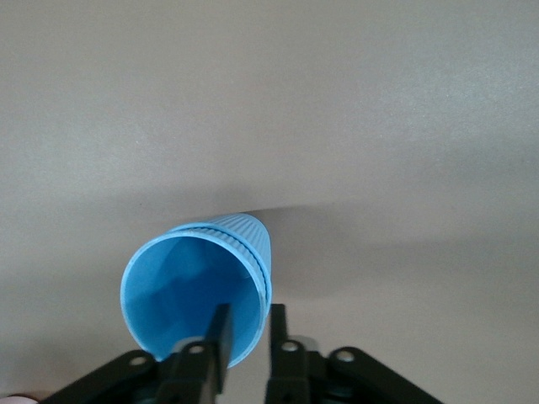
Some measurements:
**Question:** pointing line of jaws within 0.92 in of the blue cup at (x=200, y=265)
Return a boolean.
**Answer:** false

**Question:** What advance is still needed to bring the fingertips level with the blue cup at (x=200, y=265)? No need to be exact. Tell me briefly.
**Answer:** Close to 4 in.

